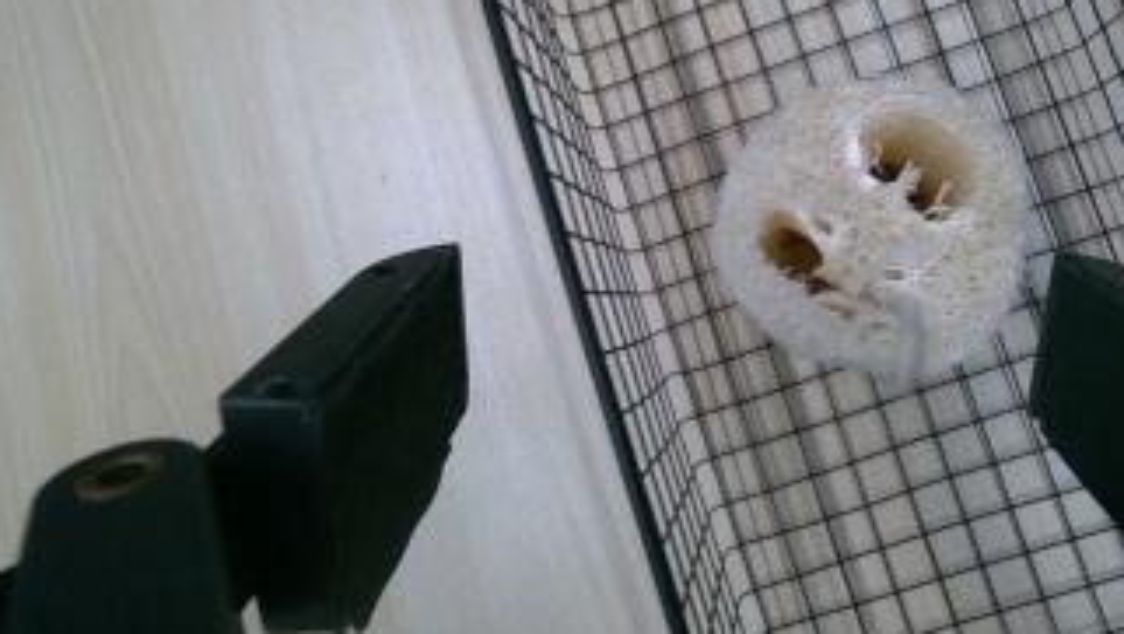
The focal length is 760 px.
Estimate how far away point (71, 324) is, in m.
0.26
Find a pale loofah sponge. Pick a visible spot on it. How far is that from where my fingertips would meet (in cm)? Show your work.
Where the fingertips would meet: pixel (734, 275), depth ≈ 11.2 cm
Pale loofah sponge: pixel (873, 187), depth ≈ 15.1 cm
Ahead = object depth - fingertip depth = 15.1 - 11.2 = 3.9 cm
Right of the fingertips ≈ 3.1 cm
Down from the fingertips ≈ -1.5 cm
Total distance = √(ahead² + right² + down²) = √(3.9² + 3.1² + (-1.5)²) = 5.2 cm
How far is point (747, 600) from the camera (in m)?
0.22
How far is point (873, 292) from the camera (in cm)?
14.5
